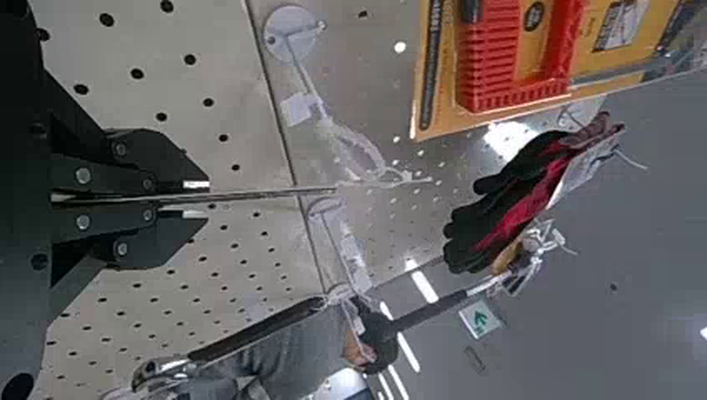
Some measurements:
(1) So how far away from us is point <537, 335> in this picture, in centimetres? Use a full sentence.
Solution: From where the picture was taken, point <537, 335> is about 215.6 cm away.
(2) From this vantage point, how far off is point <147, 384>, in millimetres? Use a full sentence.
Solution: Seen from the camera, point <147, 384> lies at a depth of 251 mm.
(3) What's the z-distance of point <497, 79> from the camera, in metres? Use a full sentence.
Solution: From where the picture was taken, point <497, 79> is about 0.194 m away.
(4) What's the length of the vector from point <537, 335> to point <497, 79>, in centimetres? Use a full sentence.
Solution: Going straight from point <537, 335> to point <497, 79> covers 236.9 cm.
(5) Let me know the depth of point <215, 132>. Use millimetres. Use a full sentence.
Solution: From where the picture was taken, point <215, 132> is about 244 mm away.
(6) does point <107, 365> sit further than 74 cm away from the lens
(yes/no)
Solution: no
